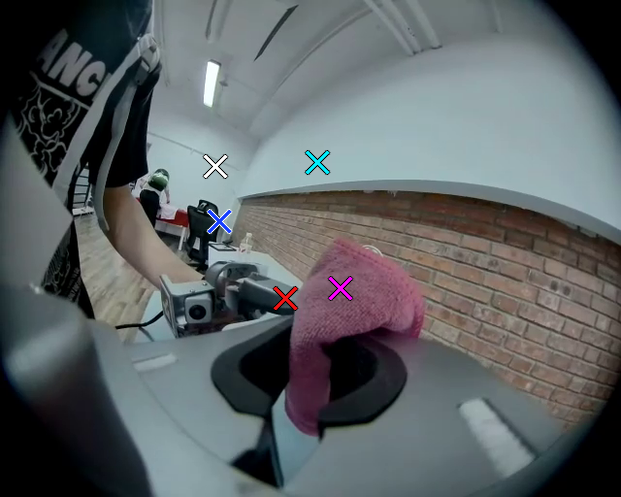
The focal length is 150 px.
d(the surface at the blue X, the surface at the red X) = 191.9 cm
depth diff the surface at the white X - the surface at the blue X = 150.2 cm
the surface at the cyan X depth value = 102.4 cm
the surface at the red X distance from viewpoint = 12.5 cm
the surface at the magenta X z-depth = 8.8 cm
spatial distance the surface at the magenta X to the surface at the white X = 449.6 cm
